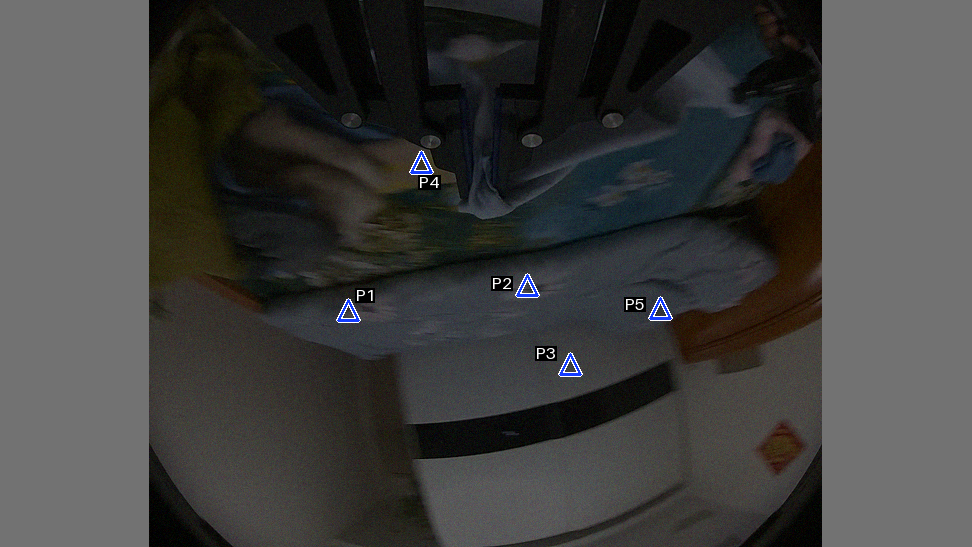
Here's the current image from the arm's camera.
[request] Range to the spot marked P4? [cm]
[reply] roughly 32.4 centimetres
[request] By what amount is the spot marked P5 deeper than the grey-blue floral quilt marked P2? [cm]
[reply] roughly 38.0 centimetres
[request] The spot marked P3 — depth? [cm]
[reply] roughly 165.8 centimetres
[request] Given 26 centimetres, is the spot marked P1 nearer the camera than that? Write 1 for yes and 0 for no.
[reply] 0
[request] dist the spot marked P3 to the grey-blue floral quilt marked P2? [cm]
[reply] roughly 130.4 centimetres
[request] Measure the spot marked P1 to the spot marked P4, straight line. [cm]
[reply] roughly 46.5 centimetres
